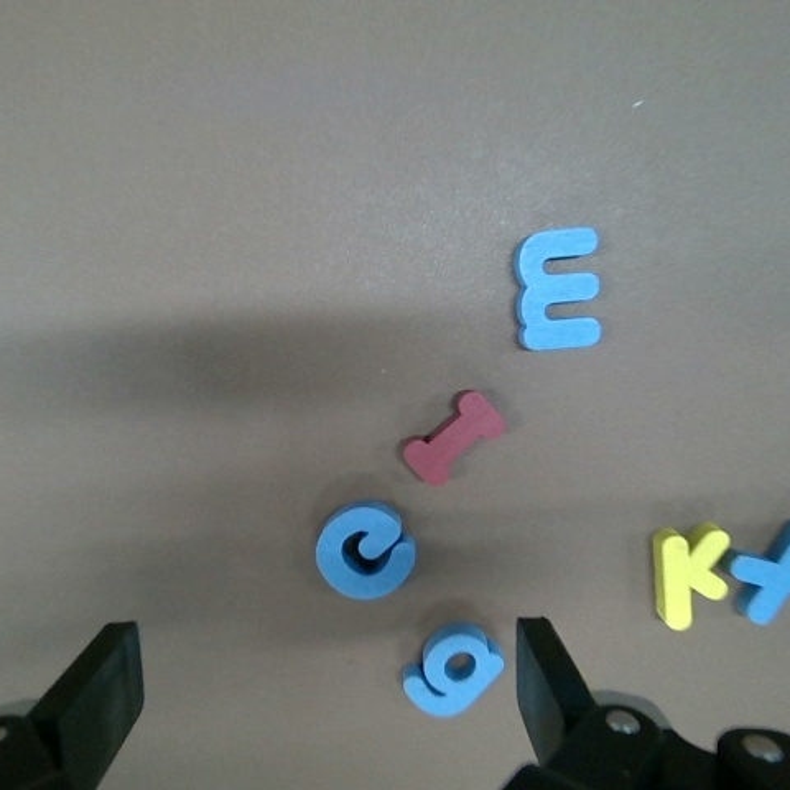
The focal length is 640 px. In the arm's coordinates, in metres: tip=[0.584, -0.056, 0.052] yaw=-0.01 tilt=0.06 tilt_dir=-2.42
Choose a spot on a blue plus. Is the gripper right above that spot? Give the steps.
Blue plus: pixel (780, 575)
Where the gripper would land: (343, 558)
Offset right in the picture ≈ 0.143 m
Offset up in the picture ≈ -0.007 m
Picture right, in the arm's axes = (cos(yaw), sin(yaw)) = (cos(-0.01), sin(-0.01)) = (1.000, -0.010)
Picture up, in the arm's axes = (-sin(yaw), cos(yaw)) = (0.010, 1.000)
Move = offset right × picture right + offset up × picture up = 0.143 × (1.000, -0.010) + (-0.007) × (0.010, 1.000) = (0.143, -0.008) m
Goal = tip + move = (0.584, -0.056) + (0.143, -0.008) = (0.727, -0.064) m
Distance to move = √(0.143² + (-0.008)²) = 0.143 m
Lined up (within 0.02 m)? 0.143 ≥ 0.02, so no
